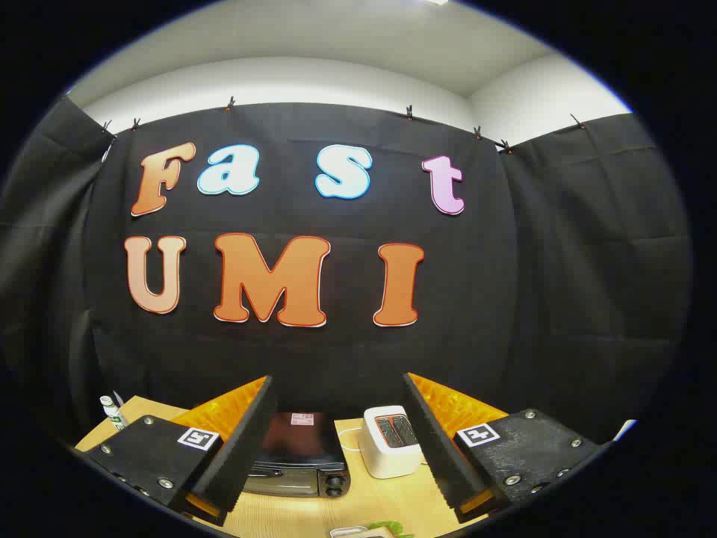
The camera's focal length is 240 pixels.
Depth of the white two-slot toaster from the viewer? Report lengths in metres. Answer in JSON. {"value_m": 0.379}
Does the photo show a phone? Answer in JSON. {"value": false}
